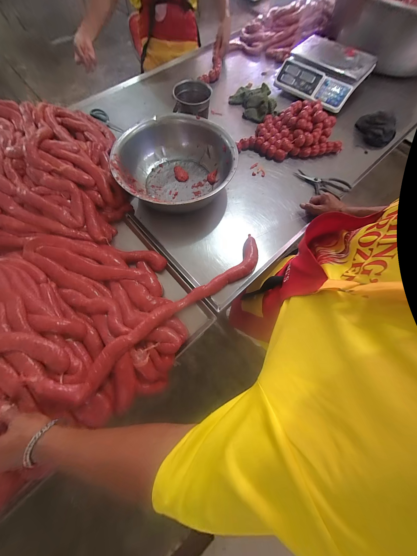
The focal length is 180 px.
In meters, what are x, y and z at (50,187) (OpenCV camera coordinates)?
(-0.448, -0.256, 0.498)

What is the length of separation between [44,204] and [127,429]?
1.983 ft

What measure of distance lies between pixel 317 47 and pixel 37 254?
1.421m

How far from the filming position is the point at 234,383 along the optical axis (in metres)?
1.099

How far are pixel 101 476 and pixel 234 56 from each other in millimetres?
1575

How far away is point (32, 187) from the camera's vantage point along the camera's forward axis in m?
0.493

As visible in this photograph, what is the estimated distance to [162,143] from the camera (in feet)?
2.082

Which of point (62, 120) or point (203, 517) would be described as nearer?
point (203, 517)

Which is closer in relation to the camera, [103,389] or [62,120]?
[103,389]

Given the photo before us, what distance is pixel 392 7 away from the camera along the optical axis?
765 mm

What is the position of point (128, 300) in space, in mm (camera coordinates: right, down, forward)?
(-216, 61, 471)

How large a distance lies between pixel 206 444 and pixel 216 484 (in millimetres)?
34

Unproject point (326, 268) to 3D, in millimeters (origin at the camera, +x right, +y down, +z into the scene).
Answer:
(192, -16, 285)

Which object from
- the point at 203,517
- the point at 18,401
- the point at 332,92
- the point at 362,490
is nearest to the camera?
the point at 362,490

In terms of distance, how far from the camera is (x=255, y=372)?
1.139 metres

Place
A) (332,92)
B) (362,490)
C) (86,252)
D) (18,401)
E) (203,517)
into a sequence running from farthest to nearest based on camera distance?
(332,92) > (86,252) > (18,401) > (203,517) > (362,490)

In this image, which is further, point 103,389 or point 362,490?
point 103,389

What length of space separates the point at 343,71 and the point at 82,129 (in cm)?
106.1

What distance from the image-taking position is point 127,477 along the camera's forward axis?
222 mm

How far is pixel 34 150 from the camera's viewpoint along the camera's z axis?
493mm

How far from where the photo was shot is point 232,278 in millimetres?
512

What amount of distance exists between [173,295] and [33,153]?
1.928 ft

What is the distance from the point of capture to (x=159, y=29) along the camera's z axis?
0.956 meters
